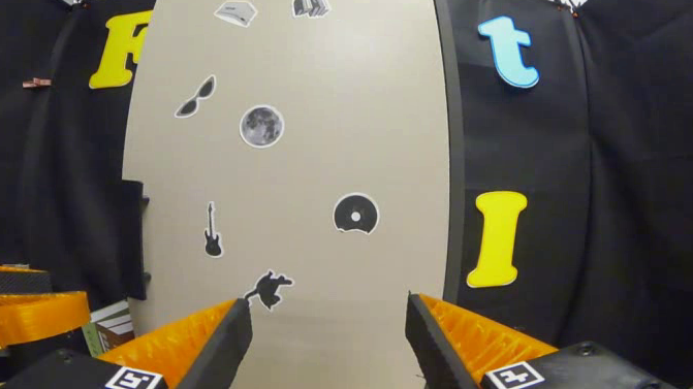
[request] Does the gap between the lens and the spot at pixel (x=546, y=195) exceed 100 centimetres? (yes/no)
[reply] No.
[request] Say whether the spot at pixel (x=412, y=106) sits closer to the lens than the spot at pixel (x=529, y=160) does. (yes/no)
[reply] Yes.
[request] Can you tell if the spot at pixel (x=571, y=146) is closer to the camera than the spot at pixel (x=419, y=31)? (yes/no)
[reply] No.
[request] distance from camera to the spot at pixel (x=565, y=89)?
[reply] 63.0 centimetres.
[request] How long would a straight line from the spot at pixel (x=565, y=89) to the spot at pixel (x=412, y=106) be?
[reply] 58.4 centimetres.
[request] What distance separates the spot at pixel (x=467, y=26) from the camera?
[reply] 60.8 centimetres.
